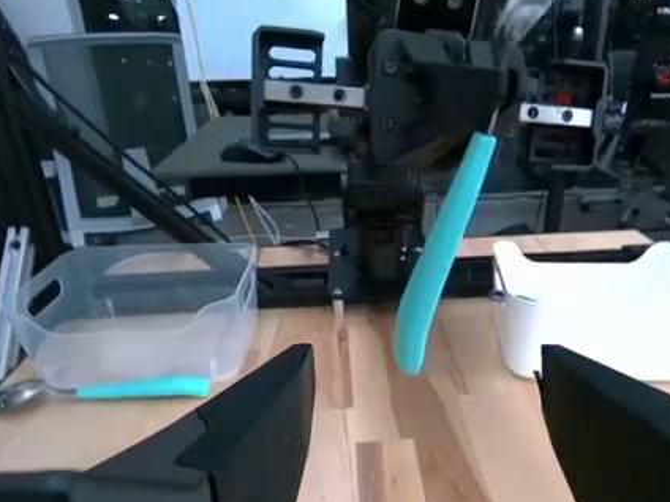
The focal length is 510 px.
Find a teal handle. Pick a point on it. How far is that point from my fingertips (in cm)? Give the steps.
Where the fingertips would meet: pixel (434, 361), depth ≈ 10.9 cm
Teal handle: pixel (436, 251), depth ≈ 20.7 cm
Forward = object depth − fingertip depth = 20.7 − 10.9 = 9.8 cm
Right of the fingertips ≈ 1.1 cm
Down from the fingertips ≈ -2.7 cm
Total distance = √(forward² + right² + down²) = √(9.8² + 1.1² + (-2.7)²) = 10.2 cm
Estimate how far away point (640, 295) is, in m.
0.520
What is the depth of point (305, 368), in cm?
9.3
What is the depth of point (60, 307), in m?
0.472
